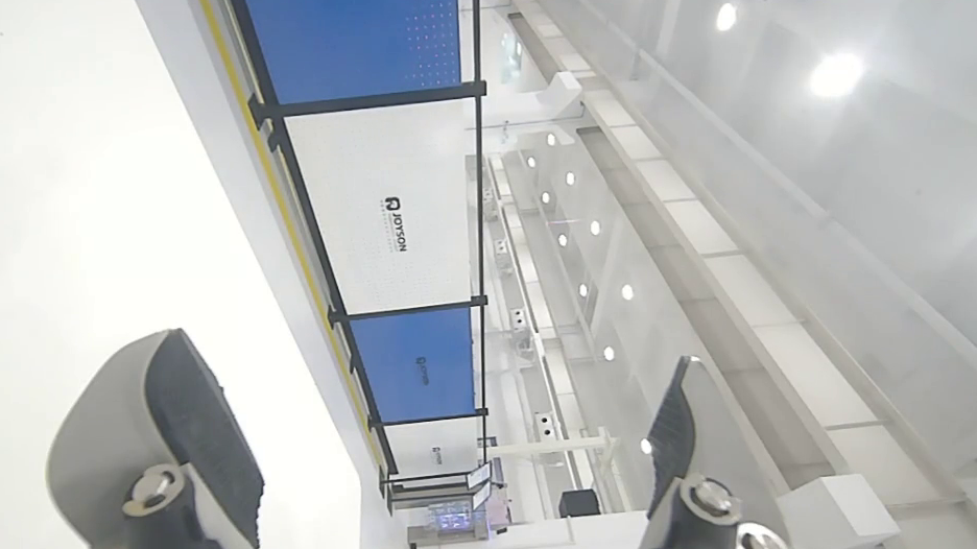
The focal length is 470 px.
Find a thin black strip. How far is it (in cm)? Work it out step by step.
Position in the image: (462, 91)
Opposite edges: (264, 113), (486, 88)
Size in the image = sqrt((486 - 264)^2 + (113 - 88)^2) = 223 px
Real size ≈ 102.0 cm
Distance from the camera = focal length * real size / size in the image = 470 * 102.0 / 223 = 215.0 cm
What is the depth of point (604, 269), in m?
5.410
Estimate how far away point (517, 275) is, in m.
5.945
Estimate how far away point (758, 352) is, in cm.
351.4
